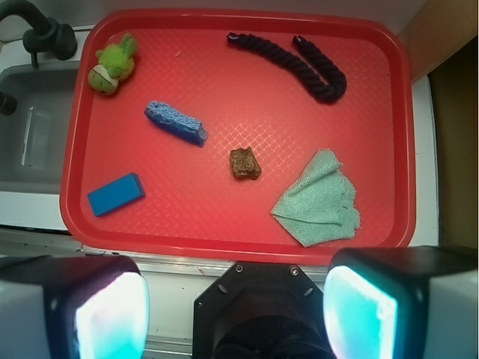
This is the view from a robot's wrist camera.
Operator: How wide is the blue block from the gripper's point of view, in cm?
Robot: 3.5 cm
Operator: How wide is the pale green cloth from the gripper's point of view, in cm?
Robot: 10.0 cm
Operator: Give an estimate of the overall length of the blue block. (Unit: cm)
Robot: 7.3 cm
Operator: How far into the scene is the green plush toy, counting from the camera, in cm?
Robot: 32.3 cm
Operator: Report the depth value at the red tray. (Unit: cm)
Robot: 31.9 cm
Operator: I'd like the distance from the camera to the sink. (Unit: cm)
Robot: 34.5 cm
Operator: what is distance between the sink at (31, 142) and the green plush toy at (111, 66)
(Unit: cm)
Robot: 16.7 cm
